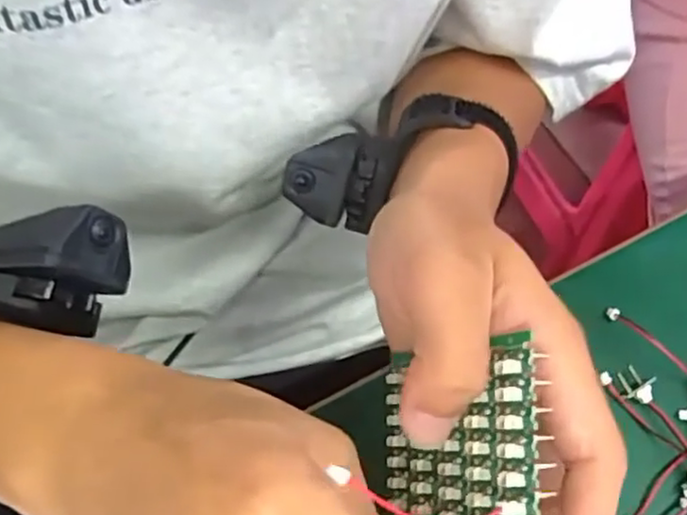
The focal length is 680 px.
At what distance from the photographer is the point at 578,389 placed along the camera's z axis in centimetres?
18.4

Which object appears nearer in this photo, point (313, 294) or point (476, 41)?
point (476, 41)

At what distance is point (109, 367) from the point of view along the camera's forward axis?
0.205m

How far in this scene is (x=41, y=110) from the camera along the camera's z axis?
0.900ft

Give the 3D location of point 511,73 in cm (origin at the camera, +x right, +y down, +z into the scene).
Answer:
(8.8, -9.4, 35.8)

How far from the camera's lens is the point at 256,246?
1.243 ft

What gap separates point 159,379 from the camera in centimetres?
20.2

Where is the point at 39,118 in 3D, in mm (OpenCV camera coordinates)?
(-113, -51, 277)

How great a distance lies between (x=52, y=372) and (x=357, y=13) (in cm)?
17.5

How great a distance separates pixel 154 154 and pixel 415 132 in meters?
0.110

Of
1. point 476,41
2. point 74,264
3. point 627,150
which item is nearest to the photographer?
point 74,264

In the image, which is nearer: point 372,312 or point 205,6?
point 205,6

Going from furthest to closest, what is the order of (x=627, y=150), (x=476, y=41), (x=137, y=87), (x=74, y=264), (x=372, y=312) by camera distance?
1. (x=627, y=150)
2. (x=372, y=312)
3. (x=476, y=41)
4. (x=137, y=87)
5. (x=74, y=264)

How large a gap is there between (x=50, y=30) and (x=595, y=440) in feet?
0.714

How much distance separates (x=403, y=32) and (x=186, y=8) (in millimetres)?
85

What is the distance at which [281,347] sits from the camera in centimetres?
41.2

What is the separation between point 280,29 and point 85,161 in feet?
0.316

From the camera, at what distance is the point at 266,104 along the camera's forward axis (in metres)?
0.301

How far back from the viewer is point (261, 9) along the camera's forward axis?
0.900 feet

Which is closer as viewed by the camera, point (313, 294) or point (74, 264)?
point (74, 264)

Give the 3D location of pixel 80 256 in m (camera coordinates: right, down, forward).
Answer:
(-0.091, 0.001, 0.251)

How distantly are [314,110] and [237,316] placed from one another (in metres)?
0.154

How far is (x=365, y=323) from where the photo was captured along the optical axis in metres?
0.419
